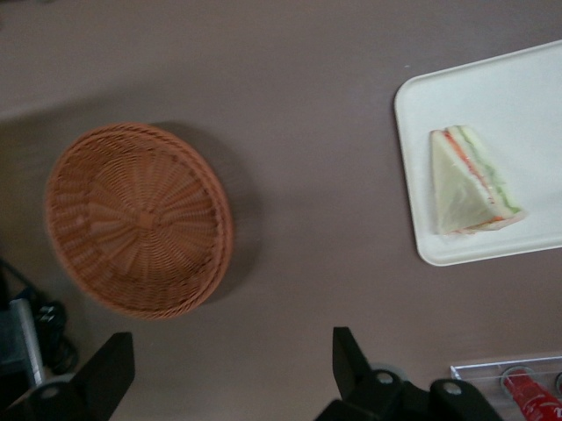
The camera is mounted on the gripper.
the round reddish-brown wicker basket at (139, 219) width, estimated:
28.6 cm
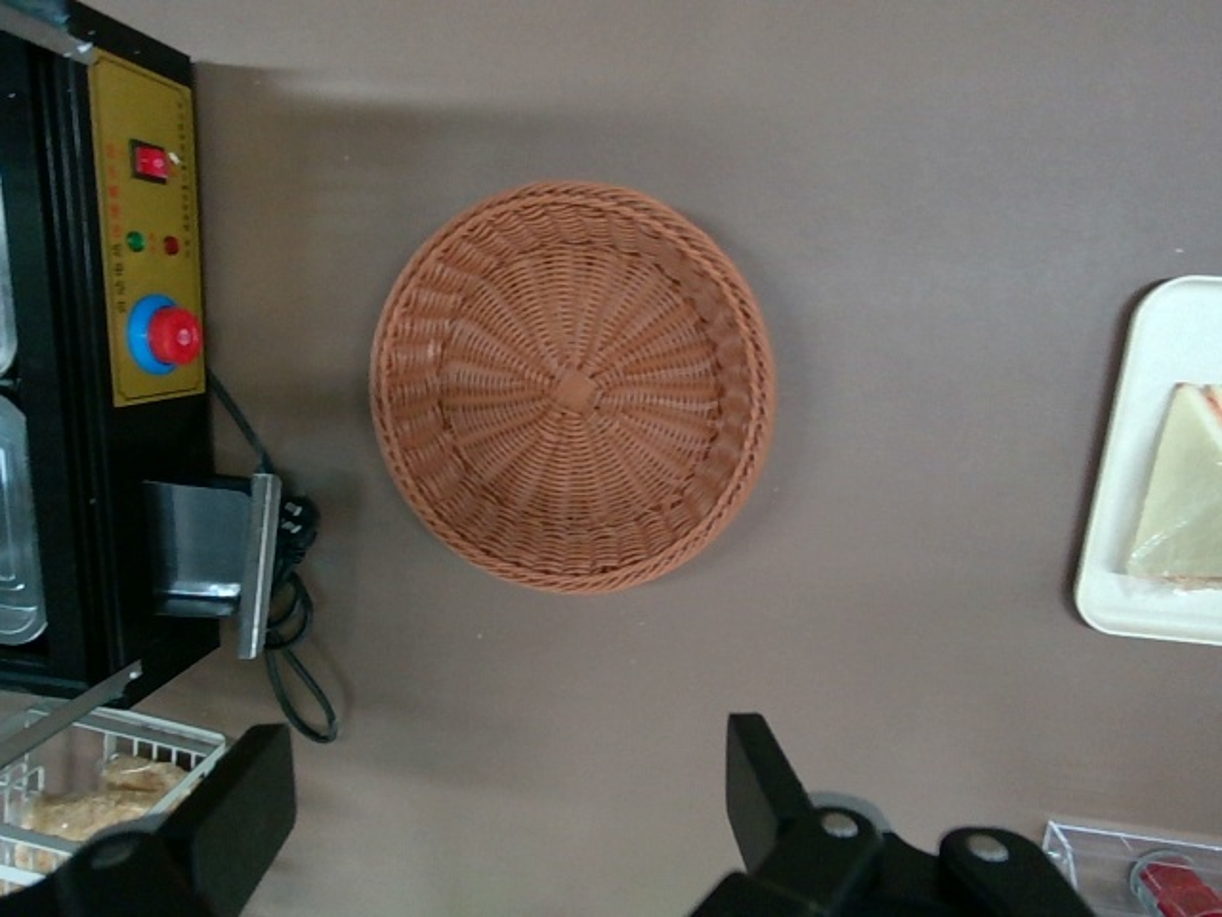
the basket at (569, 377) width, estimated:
28.9 cm
